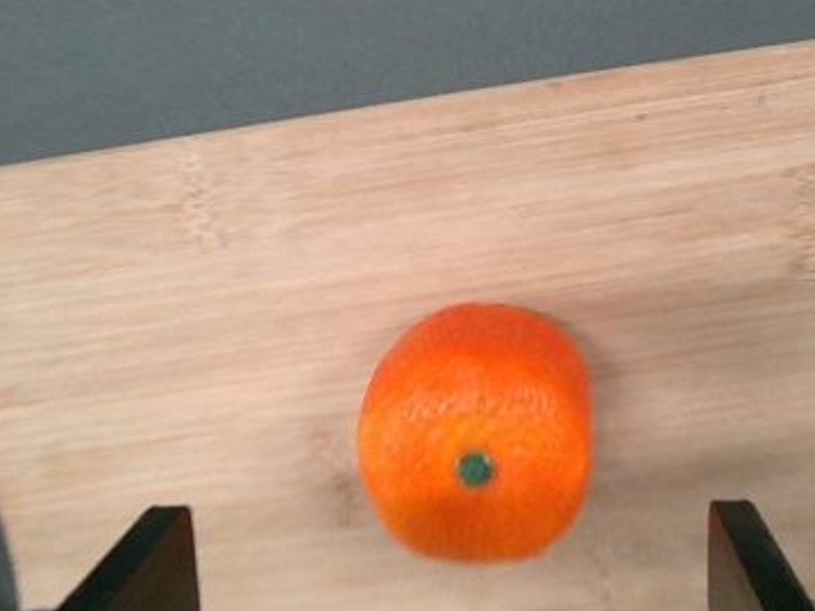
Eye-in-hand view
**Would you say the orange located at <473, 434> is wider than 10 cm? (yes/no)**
no

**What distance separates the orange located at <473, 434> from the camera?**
219 mm

